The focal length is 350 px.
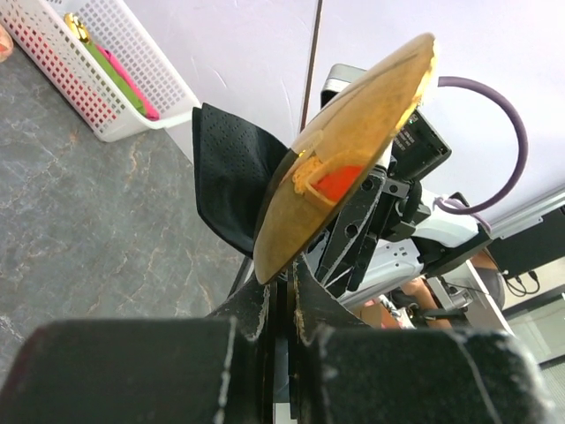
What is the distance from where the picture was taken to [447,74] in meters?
0.716

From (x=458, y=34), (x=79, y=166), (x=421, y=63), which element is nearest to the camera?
(x=421, y=63)

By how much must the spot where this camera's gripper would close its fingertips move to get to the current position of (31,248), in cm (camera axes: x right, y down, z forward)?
(-28.6, 2.1, 23.5)

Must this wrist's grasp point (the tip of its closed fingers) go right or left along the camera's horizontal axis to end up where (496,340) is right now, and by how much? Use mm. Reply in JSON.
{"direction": "right", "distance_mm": 22}

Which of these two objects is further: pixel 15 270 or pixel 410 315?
pixel 410 315

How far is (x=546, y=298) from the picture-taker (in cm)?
403.7

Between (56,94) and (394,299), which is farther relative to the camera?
(394,299)

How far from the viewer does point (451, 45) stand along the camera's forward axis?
692 millimetres

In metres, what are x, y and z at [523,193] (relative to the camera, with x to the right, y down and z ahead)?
(0.554, -0.047, 0.806)

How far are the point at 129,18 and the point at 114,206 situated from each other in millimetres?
422

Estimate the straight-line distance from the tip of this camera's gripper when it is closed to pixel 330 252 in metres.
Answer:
0.083

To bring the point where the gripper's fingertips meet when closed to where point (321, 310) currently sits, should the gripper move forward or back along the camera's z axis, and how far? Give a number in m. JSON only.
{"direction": "back", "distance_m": 0.064}

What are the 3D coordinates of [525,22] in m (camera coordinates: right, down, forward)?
(0.458, -0.367, 0.660)

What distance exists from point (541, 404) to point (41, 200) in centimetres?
51.6

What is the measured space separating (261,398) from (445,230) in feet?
1.553

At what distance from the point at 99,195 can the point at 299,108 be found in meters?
0.455

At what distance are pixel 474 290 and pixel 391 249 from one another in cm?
59.1

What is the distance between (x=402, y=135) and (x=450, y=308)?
0.909 metres

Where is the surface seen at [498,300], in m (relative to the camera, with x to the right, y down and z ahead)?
(0.621, 0.258, 1.011)

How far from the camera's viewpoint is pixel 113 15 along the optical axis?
2.257ft

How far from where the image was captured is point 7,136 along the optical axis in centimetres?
43.2

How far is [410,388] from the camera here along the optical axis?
0.099ft

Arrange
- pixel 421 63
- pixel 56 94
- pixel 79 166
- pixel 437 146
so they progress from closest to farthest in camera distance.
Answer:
pixel 421 63, pixel 437 146, pixel 79 166, pixel 56 94

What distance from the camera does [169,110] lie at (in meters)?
0.741

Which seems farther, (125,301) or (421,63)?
(125,301)

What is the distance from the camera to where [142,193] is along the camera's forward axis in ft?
1.958

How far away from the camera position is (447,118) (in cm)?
75.5
